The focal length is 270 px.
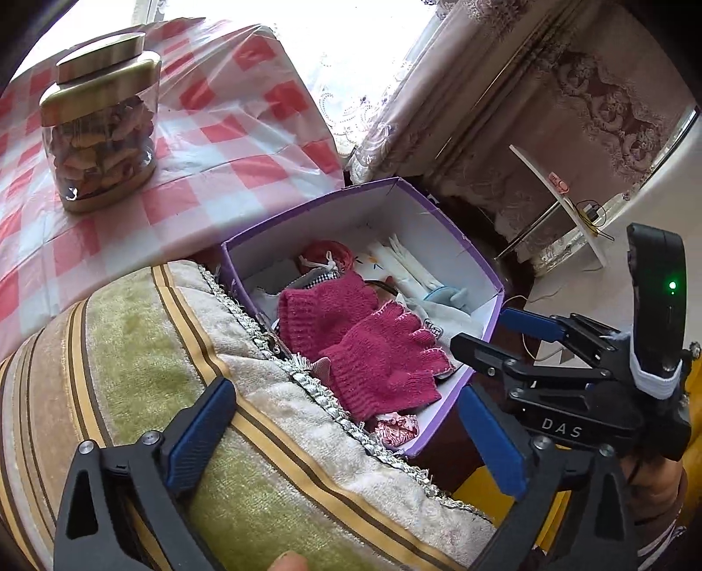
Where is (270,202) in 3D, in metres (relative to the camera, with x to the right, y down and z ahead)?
(-0.079, -0.105, 0.262)

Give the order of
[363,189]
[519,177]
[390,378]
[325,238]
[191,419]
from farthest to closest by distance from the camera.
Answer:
[519,177] > [325,238] > [363,189] > [390,378] > [191,419]

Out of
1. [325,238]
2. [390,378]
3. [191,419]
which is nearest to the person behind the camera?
[191,419]

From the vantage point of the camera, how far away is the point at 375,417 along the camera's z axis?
0.232 m

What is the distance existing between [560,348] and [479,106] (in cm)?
136.6

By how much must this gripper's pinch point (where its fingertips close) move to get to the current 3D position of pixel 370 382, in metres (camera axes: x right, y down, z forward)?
(0.022, 0.037, 0.107)

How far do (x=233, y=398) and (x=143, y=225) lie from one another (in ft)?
0.672

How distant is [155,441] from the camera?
0.059 metres

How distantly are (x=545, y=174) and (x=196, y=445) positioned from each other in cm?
145.0

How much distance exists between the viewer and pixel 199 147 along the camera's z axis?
0.858 ft

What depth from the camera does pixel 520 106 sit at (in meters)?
0.954

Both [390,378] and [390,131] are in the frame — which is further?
[390,131]

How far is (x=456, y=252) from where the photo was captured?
38.7cm

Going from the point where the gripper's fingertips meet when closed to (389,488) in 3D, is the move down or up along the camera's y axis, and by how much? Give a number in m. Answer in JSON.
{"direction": "down", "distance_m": 0.041}

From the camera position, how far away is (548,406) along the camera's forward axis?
0.087 meters

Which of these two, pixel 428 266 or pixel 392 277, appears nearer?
pixel 392 277

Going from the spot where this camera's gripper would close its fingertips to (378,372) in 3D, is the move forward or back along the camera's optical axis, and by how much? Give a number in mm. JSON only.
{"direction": "forward", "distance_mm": 112}

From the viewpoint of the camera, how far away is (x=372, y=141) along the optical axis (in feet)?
3.371

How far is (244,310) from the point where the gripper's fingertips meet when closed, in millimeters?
87

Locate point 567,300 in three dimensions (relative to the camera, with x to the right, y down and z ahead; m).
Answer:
(1.149, -0.012, 1.065)

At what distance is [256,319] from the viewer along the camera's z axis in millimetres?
189

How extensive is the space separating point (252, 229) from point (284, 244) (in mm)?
74

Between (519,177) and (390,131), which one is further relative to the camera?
(519,177)

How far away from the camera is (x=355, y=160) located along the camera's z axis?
1148mm

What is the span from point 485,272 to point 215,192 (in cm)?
37.3

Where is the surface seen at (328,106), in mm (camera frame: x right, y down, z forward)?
(-74, -823, 915)

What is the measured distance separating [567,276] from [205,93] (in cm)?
174.4
